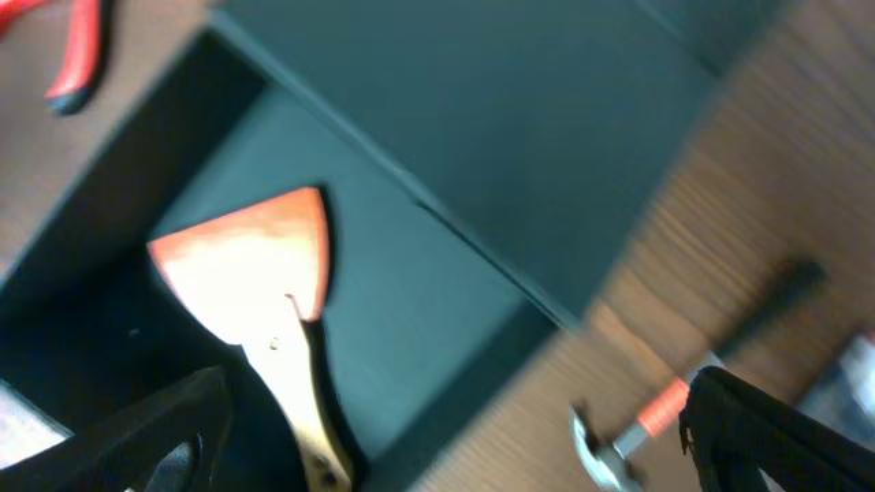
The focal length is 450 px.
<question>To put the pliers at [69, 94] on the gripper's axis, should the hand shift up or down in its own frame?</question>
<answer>Up</answer>
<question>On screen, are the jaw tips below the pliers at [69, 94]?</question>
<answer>Yes</answer>
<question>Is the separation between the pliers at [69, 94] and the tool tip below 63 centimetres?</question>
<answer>Yes</answer>
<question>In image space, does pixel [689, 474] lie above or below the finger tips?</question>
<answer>Below</answer>
